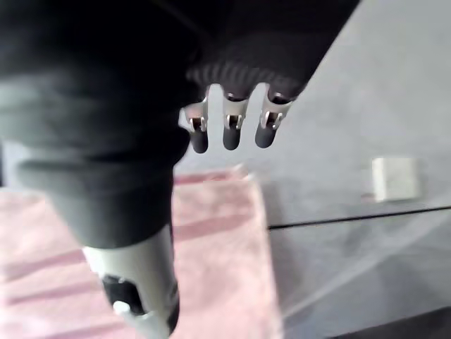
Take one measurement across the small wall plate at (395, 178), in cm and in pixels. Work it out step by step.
Physical span: about 9.7 cm
Edge pixels: (394, 155), (397, 200)
Apparent span = sqrt((397 - 394)^2 + (200 - 155)^2) = 45 px
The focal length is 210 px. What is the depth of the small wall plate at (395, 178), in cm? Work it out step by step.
Depth = focal length * physical span / apparent span = 210 * 9.7 / 45 = 45.3 cm
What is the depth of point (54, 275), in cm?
28.2
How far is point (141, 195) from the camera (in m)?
0.064
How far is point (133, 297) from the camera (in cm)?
8.2
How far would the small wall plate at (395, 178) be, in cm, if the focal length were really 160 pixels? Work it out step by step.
Depth = focal length * physical span / apparent span = 160 * 9.7 / 45 = 34.5 cm
